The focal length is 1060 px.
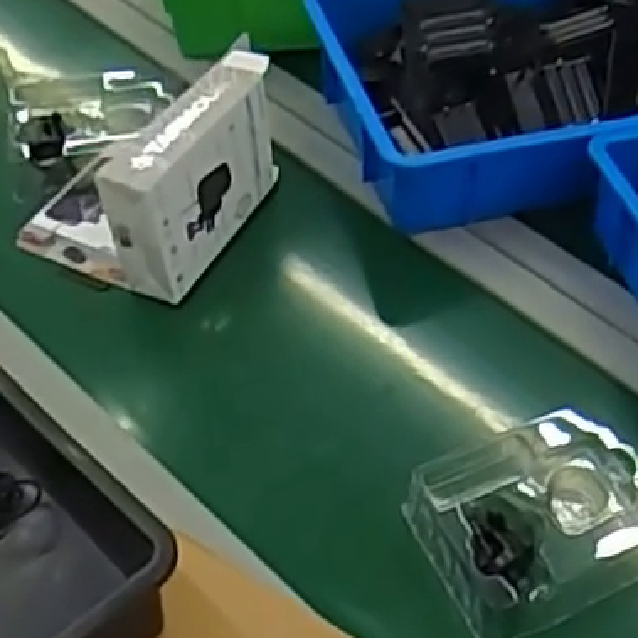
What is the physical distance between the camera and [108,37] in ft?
4.002

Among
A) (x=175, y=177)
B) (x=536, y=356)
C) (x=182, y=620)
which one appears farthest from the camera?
(x=536, y=356)

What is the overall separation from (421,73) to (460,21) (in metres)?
0.055

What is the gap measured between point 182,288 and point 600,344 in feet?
1.122

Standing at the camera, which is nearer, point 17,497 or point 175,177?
point 17,497

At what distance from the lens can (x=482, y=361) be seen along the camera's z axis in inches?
37.12

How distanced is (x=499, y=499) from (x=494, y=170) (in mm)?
294

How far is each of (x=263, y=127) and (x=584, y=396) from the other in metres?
0.357

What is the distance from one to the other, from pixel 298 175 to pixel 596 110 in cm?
27.5

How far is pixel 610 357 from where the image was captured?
84.1cm

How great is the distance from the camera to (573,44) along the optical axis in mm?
932

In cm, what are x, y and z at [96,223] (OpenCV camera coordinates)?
(-19.2, -8.3, 93.5)

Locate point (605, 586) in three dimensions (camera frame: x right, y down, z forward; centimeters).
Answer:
(19.2, 17.9, 69.3)

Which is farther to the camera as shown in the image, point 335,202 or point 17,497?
point 335,202

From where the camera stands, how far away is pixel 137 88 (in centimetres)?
101.4

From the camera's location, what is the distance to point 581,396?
34.65 inches

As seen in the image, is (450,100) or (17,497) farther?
(450,100)

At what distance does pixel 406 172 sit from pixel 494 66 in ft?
0.502

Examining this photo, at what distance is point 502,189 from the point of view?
896 mm

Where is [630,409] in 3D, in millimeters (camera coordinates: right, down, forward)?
(255, 75, 849)

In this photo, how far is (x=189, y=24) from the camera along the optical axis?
3.489ft

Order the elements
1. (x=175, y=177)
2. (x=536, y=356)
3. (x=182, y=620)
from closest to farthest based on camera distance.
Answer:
(x=182, y=620) → (x=175, y=177) → (x=536, y=356)

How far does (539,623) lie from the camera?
2.233 ft
